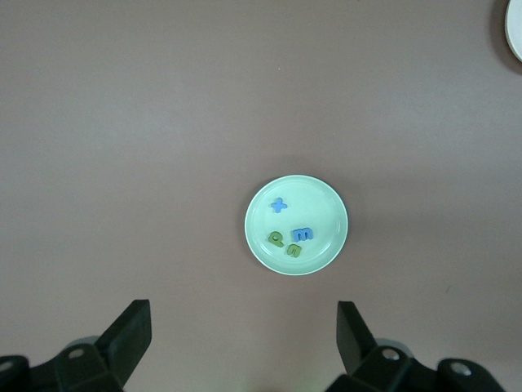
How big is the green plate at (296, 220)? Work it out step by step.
Real span ~ 19.9 cm
Edge pixels: (245, 224), (347, 224)
Span in pixels = 347 - 245 = 102 px
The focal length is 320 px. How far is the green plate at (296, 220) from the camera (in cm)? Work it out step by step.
Depth = focal length * real span / span in pixels = 320 * 19.9 / 102 = 62.4 cm
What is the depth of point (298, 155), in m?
0.618
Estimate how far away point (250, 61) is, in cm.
58.8
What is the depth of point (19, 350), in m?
0.681
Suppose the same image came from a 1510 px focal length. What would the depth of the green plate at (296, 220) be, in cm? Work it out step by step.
Depth = focal length * real span / span in pixels = 1510 * 19.9 / 102 = 294.6 cm
